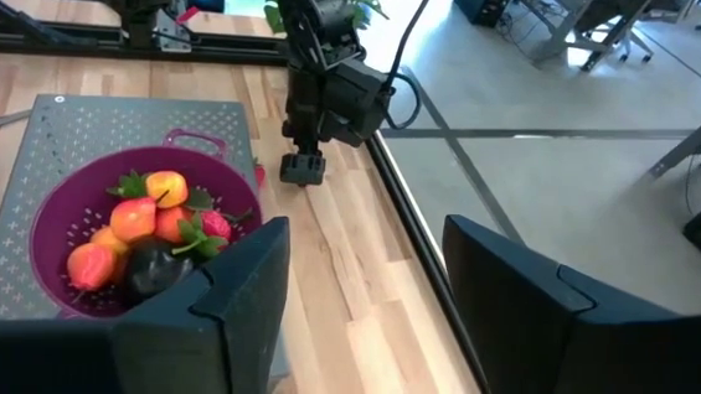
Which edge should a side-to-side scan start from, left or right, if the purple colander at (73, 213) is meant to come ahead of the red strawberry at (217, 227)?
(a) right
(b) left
b
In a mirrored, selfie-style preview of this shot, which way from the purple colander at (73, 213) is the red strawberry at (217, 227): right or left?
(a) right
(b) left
b
